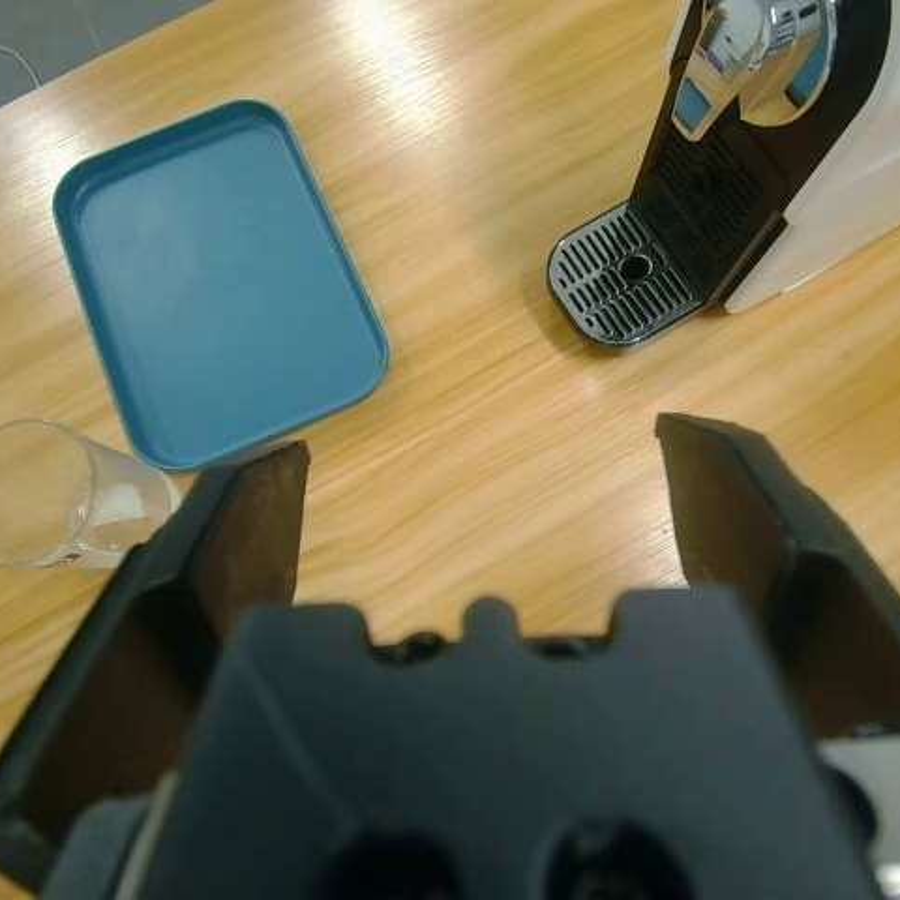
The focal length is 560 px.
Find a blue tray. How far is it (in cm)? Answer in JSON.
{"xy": [227, 308], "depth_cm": 36.8}
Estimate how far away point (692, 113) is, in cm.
22.2
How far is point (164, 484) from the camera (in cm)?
33.3
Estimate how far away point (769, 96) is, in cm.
21.1
